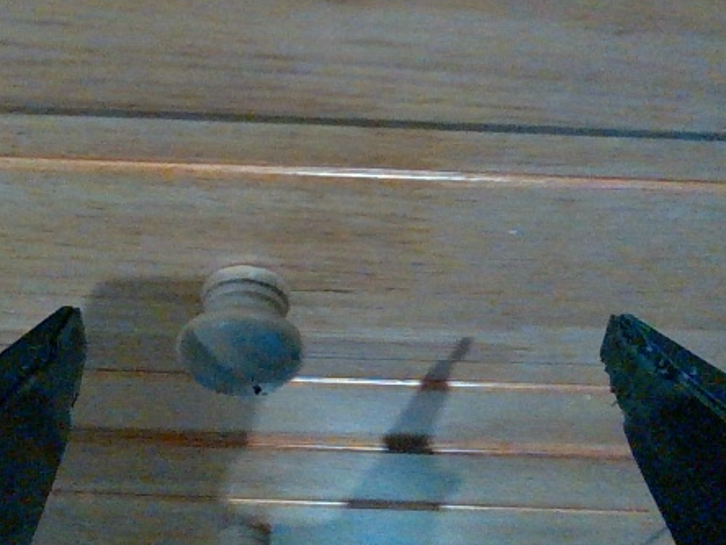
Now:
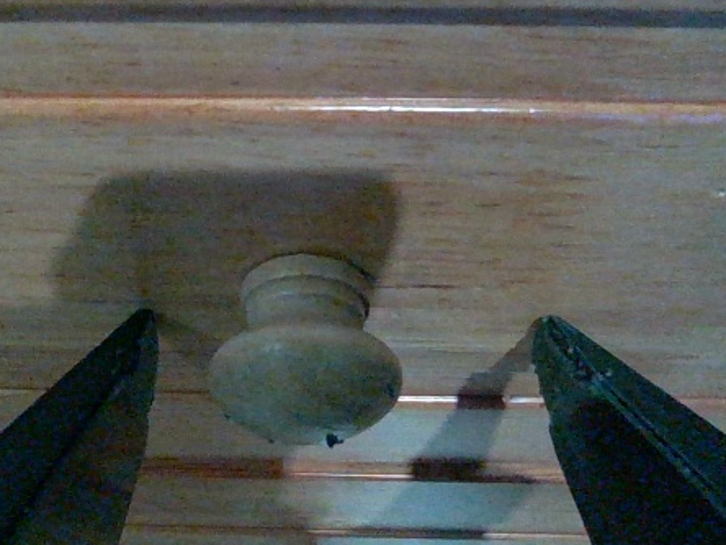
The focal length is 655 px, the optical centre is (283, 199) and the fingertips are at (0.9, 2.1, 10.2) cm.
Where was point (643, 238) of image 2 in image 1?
[471, 260]
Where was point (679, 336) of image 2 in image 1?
[513, 332]
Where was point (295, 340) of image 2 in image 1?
[233, 319]
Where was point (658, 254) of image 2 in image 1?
[483, 272]
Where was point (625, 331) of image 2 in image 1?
[470, 324]
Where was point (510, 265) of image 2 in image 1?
[386, 277]
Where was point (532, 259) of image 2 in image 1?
[400, 273]
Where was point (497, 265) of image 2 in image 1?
[377, 277]
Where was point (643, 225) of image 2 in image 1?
[469, 251]
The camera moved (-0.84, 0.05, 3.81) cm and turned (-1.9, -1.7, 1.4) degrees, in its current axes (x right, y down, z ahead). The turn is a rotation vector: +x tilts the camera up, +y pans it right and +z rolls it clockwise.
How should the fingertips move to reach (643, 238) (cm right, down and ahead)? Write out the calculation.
Match in image 1: (471, 260)
Lens distortion: small
With the camera's turn undone = (471, 260) rotated by (1.9, 1.7, -1.4) degrees = (493, 234)
Shift in x = 493 − 643 = -150 px
Pixels from centre = 493 − 283 = 210 px
Depth = (focal length × move right − pixels from centre × move ahead) ÷ shift = (655 × (-0.84) − 210 × 3.81) ÷ (-150) = (-550.2 − 800.1) ÷ (-150) = -1350.3 ÷ (-150) = 9.0 cm
Right of the camera = (x − centre x) × depth ÷ focal length = (643 − 283) × 9.0 ÷ 655 = 4.9 cm
Down from the camera = (y − centre y) × depth ÷ focal length = (238 − 199) × 9.0 ÷ 655 = 0.5 cm
Offset = (right, down, depth) − fingertips = (4.9, 0.5, 9.0) − (0.9, 2.1, 10.2) = (4.0, -1.6, -1.2) cm
If I closed now, would that point be between the fingertips? no
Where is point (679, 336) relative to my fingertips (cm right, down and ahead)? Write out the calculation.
Match in image 1: (513, 332)
Lens distortion: small
With the camera's turn undone = (513, 332) rotated by (1.9, 1.7, -1.4) degrees = (537, 305)
Shift in x = 537 − 679 = -142 px
Pixels from centre = 537 − 283 = 254 px
Depth = (focal length × move right − pixels from centre × move ahead) ÷ shift = (655 × (-0.84) − 254 × 3.81) ÷ (-142) = (-550.2 − 967.74) ÷ (-142) = -1517.94 ÷ (-142) = 10.7 cm
Right of the camera = (x − centre x) × depth ÷ focal length = (679 − 283) × 10.7 ÷ 655 = 6.5 cm
Down from the camera = (y − centre y) × depth ÷ focal length = (336 − 199) × 10.7 ÷ 655 = 2.2 cm
Offset = (right, down, depth) − fingertips = (6.5, 2.2, 10.7) − (0.9, 2.1, 10.2) = (5.6, 0.1, 0.5) cm
If I closed now, would that point be between the fingertips? no
